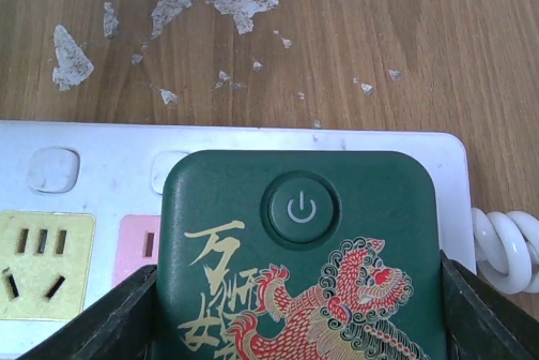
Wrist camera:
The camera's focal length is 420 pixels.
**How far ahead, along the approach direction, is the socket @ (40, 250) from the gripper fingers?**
1.4 in.

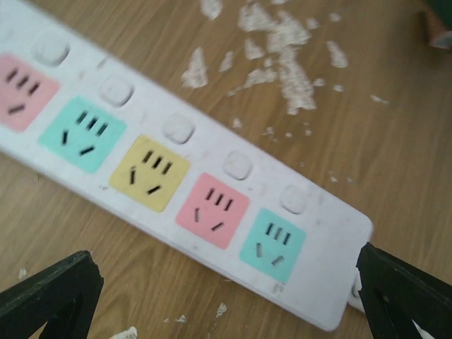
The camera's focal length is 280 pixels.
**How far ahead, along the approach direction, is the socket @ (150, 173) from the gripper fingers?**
2.6 in.

